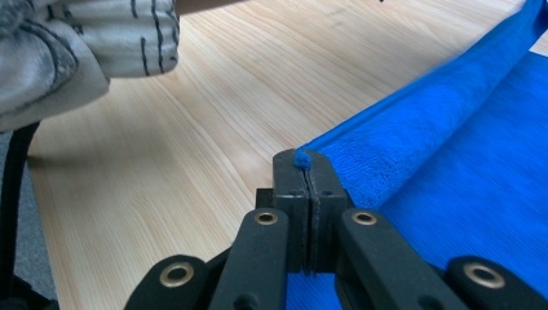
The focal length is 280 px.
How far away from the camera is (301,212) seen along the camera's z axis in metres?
0.078

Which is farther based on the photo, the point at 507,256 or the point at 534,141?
the point at 534,141

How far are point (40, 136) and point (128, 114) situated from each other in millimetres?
69

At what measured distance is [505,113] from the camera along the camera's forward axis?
20.3 centimetres

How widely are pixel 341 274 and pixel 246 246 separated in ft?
0.091

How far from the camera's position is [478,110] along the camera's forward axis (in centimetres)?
20.7

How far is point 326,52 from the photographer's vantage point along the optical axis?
0.265m

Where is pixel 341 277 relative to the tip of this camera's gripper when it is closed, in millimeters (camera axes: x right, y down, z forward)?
(9, 25, -41)

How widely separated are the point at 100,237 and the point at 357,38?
0.272m

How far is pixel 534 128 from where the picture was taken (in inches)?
7.52

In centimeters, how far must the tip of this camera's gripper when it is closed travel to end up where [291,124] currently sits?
10.4

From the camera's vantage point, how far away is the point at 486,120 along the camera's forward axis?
200 millimetres

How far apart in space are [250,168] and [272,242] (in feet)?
0.425

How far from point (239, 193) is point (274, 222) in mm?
113

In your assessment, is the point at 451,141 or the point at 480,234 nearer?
the point at 480,234

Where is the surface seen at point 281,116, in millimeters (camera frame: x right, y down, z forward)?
(6, -29, 218)

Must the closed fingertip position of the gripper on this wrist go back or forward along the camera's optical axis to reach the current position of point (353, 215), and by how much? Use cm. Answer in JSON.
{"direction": "back", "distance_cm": 4.1}

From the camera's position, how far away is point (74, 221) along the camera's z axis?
17.4 cm

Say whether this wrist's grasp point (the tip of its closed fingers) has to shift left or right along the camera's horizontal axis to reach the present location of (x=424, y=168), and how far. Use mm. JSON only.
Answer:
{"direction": "right", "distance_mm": 88}

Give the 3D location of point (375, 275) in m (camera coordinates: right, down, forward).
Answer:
(0.019, 0.023, 0.052)

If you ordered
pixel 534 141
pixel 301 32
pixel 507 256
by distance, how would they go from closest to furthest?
pixel 507 256 → pixel 534 141 → pixel 301 32

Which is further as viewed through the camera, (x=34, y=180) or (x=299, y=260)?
(x=34, y=180)

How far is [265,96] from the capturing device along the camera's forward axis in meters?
0.233

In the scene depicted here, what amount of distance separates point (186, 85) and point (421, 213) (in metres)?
0.207

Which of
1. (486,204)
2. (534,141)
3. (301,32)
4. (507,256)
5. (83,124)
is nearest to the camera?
(507,256)

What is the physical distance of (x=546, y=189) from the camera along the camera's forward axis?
16.6cm

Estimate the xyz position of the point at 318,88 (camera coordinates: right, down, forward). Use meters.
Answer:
(0.038, -0.055, 0.235)
